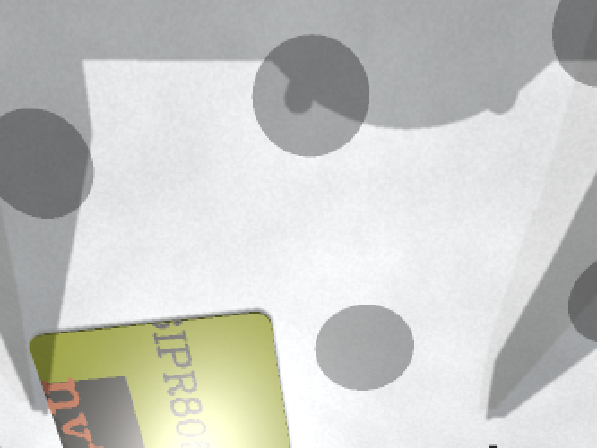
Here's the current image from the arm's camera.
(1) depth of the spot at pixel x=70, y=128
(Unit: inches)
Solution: Looks like 4.1 inches.
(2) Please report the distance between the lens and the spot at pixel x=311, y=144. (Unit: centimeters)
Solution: 10.5 centimeters, roughly.
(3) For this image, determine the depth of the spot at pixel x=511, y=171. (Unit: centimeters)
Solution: 10.7 centimeters, roughly.
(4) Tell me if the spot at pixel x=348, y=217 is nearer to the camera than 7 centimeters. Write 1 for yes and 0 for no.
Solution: 0
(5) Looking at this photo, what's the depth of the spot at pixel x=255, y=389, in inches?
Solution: Close to 4.7 inches.
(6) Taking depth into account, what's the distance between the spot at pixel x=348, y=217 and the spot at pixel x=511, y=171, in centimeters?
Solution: About 3.2 centimeters apart.
